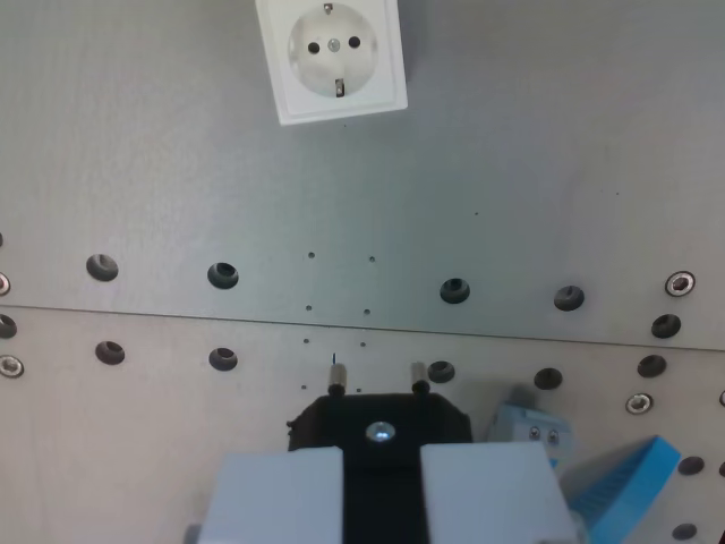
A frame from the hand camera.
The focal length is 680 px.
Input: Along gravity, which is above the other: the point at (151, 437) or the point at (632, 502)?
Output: the point at (632, 502)
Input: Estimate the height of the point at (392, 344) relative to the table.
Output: roughly 0 mm
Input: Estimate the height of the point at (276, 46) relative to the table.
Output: roughly 51 mm
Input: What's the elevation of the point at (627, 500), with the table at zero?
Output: roughly 24 mm
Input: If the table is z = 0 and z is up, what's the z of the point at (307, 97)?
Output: roughly 51 mm
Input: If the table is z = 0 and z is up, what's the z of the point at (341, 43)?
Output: roughly 35 mm
